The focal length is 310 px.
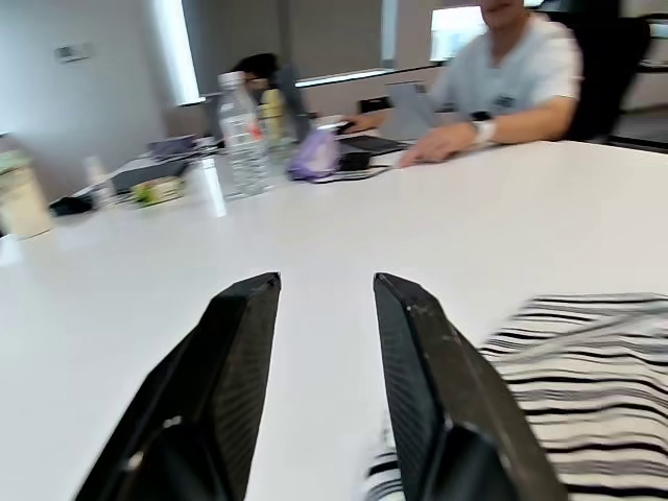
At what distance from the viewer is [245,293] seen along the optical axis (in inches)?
3.04

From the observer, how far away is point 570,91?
750mm

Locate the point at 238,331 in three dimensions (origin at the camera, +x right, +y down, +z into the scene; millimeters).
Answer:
(-20, 13, 66)

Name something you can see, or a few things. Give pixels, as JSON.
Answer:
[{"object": "clear bottle", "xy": [243, 137]}]

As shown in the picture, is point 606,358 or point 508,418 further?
point 606,358

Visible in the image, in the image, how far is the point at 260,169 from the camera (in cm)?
64.5

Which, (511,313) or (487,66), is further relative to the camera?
(487,66)

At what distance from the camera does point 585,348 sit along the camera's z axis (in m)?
0.209

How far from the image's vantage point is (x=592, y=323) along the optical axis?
0.229 meters

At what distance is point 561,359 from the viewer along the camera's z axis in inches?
8.08

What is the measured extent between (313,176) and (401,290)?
2.083 ft

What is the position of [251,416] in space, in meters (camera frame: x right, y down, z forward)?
(-0.019, 0.033, 0.070)

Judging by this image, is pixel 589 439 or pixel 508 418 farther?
pixel 589 439

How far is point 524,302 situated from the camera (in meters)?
0.260

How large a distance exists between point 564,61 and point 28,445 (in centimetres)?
113.0

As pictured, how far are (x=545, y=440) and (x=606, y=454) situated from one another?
2.8 cm

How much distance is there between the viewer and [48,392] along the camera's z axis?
9.66 inches

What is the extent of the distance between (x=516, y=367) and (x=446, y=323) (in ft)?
0.567
